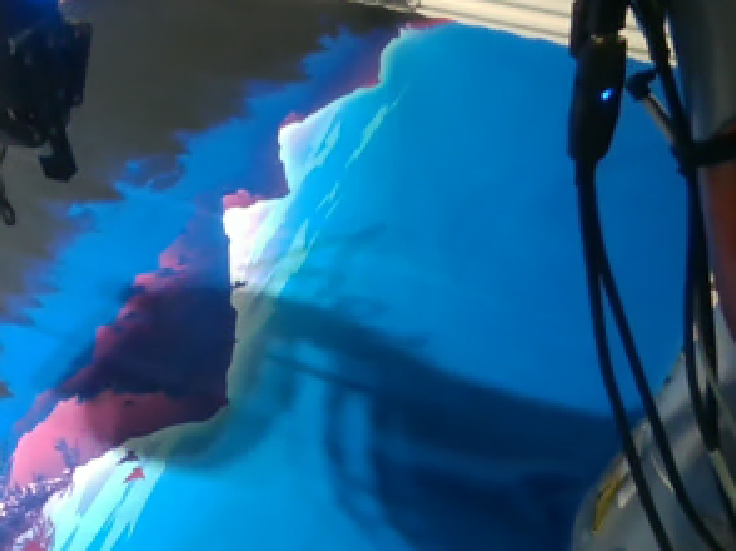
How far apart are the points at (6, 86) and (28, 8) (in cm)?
5.6
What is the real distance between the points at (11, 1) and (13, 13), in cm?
0.8
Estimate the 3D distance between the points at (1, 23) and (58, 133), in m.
0.110
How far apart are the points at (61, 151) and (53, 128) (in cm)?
2.0
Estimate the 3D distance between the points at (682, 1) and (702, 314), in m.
0.146
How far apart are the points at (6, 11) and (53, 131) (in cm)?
10.5
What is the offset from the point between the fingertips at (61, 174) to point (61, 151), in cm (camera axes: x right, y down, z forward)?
0.3, -1.1, -2.4
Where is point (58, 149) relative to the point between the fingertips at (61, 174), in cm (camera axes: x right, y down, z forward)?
0.2, -1.3, -2.7
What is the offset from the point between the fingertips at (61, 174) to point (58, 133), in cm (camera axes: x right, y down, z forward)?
0.1, -2.4, -2.4
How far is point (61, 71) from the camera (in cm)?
79.1
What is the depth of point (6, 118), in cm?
76.2
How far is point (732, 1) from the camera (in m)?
0.477
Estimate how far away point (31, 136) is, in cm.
78.7
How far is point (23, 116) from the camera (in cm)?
80.6
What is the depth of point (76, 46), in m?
0.809
